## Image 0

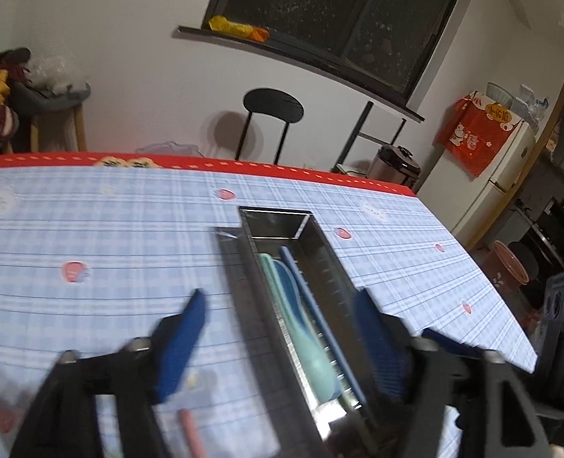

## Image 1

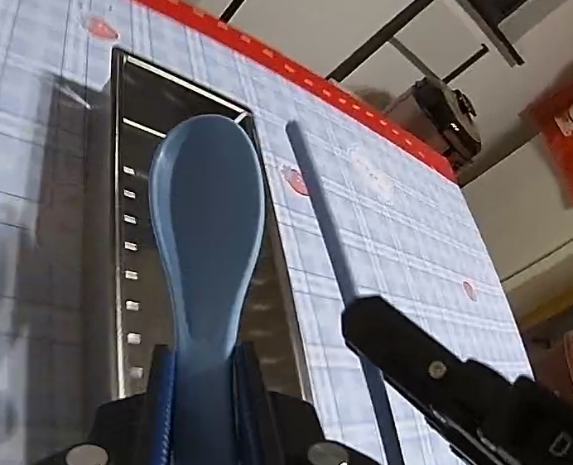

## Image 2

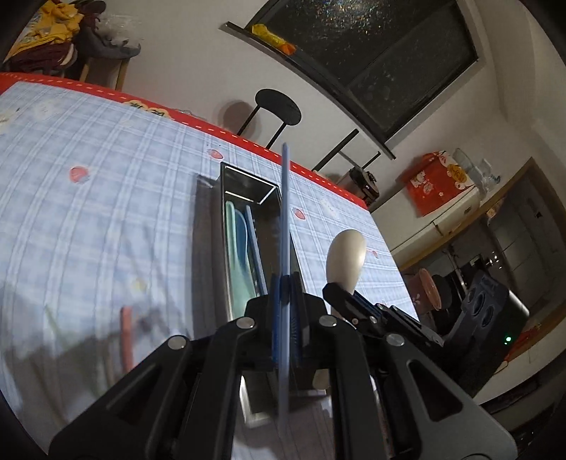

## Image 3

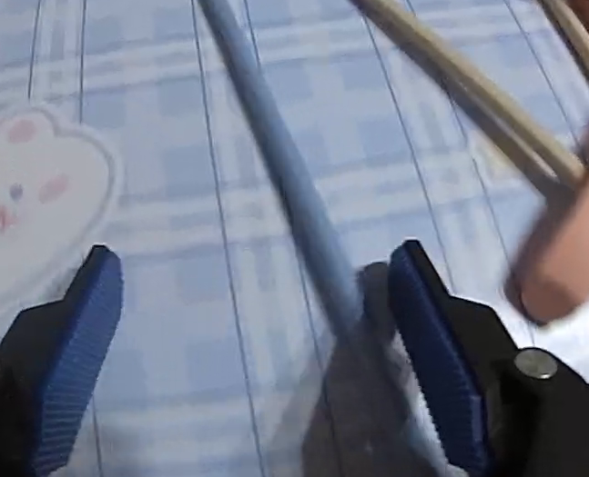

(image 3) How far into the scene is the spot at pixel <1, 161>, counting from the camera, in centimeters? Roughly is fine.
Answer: 14 cm
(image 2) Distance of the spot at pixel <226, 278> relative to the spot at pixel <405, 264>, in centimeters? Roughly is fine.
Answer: 215 cm
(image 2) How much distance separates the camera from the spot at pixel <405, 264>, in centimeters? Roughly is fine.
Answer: 189 cm
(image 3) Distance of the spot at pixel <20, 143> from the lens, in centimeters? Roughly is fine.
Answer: 14 cm
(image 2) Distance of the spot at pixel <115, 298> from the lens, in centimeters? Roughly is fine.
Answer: 13 cm
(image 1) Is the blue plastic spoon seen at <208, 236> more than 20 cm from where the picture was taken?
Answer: No
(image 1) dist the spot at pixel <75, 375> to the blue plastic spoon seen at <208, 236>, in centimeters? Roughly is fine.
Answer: 9 cm
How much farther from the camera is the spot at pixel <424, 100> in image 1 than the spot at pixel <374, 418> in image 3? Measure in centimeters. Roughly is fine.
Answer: 120 cm
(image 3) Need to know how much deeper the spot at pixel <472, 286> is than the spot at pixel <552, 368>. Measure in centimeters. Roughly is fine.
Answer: 5 cm
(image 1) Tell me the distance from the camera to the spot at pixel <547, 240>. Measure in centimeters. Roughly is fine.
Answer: 167 cm
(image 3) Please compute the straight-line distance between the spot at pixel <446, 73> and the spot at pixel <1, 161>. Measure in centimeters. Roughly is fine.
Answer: 13 cm
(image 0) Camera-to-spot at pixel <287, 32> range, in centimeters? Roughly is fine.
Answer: 97 cm
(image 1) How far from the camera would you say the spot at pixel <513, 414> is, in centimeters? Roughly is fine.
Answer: 11 cm
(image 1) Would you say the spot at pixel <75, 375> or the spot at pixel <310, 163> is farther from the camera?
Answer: The spot at pixel <310, 163>
